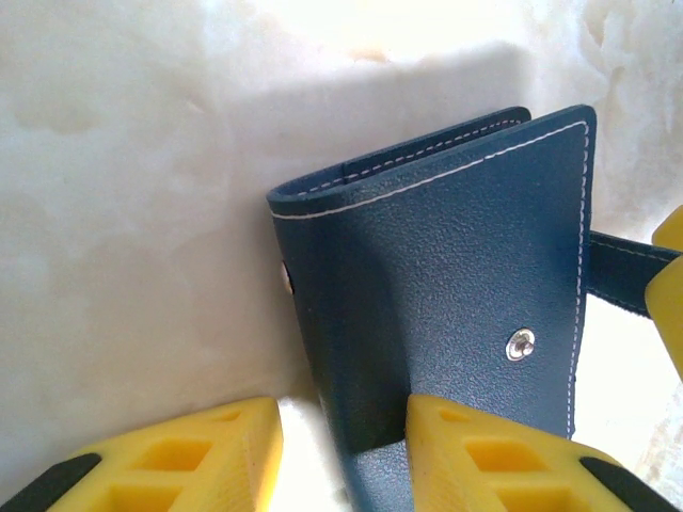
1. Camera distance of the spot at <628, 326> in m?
0.195 m
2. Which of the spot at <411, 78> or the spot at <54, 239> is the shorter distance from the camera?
the spot at <54, 239>
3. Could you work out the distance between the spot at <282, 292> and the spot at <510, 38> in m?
0.085 m
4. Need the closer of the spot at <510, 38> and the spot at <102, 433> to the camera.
the spot at <102, 433>
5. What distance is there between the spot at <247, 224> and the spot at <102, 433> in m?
0.044 m
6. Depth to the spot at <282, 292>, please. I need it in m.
0.086 m
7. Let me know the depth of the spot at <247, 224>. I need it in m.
0.078 m
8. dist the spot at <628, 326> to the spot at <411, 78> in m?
0.175 m
